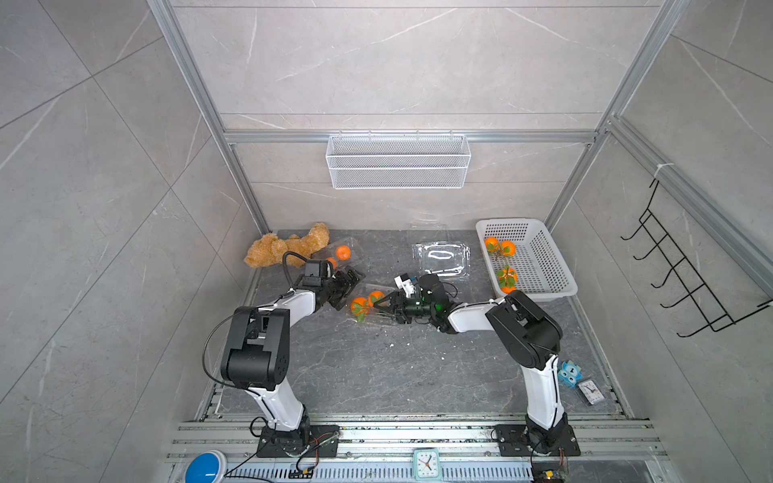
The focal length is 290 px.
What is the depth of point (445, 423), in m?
0.786
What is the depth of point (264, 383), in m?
0.487
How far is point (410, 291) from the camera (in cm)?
90.0
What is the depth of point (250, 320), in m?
0.507
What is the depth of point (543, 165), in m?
1.037
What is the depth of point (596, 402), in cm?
80.2
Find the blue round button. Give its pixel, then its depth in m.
(205, 467), 0.698 m
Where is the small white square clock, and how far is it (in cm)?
(590, 390), 81.3 cm
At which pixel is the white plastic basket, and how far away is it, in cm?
(536, 258), 111.9 cm
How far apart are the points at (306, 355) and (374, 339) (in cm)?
21.4
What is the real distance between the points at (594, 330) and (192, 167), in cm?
135.5
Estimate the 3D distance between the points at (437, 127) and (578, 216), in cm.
61.2
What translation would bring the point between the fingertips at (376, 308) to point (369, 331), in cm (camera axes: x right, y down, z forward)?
-2.3, 8.2, 4.2
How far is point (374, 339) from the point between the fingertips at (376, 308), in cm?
10.5
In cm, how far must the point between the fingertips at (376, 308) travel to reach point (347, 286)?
11.7
